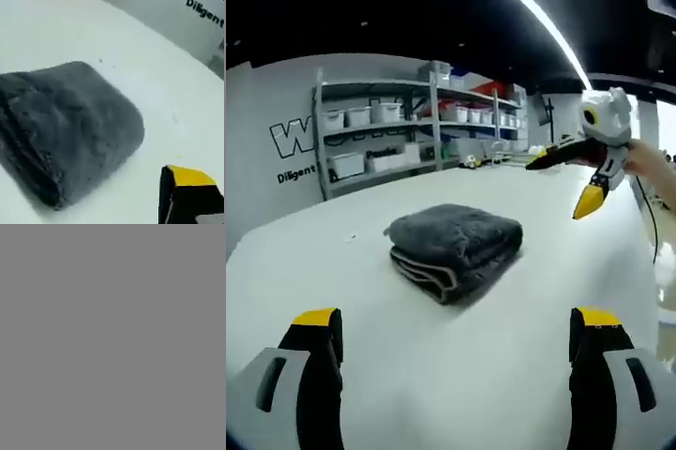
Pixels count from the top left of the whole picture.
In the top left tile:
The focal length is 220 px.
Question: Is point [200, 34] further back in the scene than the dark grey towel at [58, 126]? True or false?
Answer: True.

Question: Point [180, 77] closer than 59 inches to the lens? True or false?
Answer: True.

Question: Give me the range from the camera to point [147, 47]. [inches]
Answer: 30.3 inches.

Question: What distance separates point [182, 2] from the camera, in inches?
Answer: Maybe 92.1 inches.

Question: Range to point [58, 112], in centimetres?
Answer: It's 23.6 centimetres away.

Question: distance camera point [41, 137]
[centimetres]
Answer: Maybe 20.7 centimetres.

